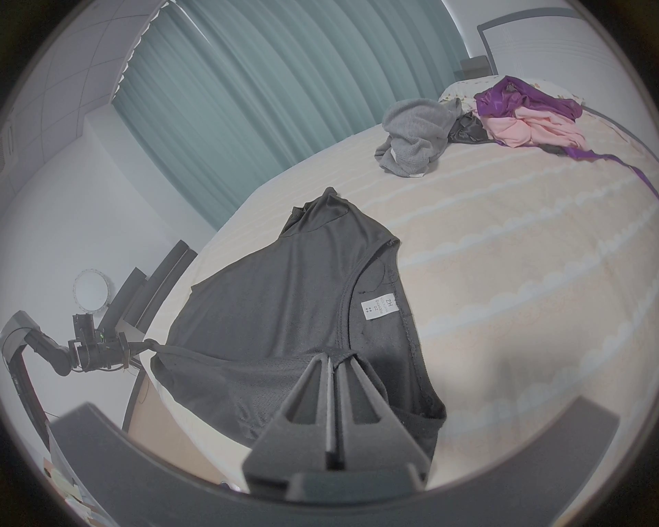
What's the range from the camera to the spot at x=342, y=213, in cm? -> 31.5
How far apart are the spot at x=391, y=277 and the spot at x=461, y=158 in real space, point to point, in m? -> 0.296
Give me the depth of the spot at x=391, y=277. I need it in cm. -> 18.1
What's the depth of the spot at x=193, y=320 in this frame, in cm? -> 34.0
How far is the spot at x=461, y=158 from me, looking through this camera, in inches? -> 10.2
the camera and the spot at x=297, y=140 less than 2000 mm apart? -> yep
